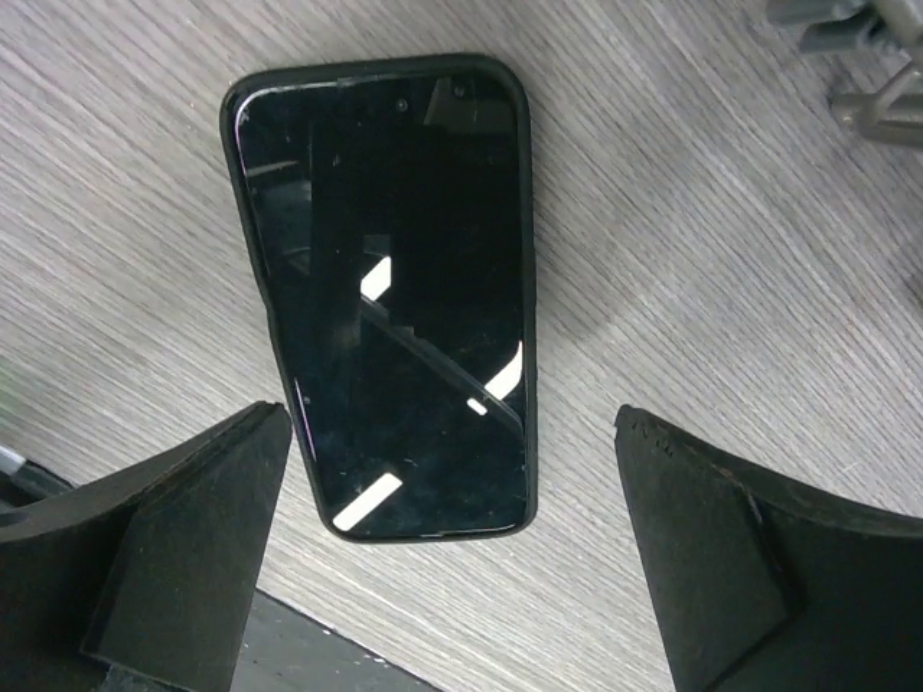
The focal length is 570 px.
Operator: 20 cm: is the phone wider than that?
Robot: No
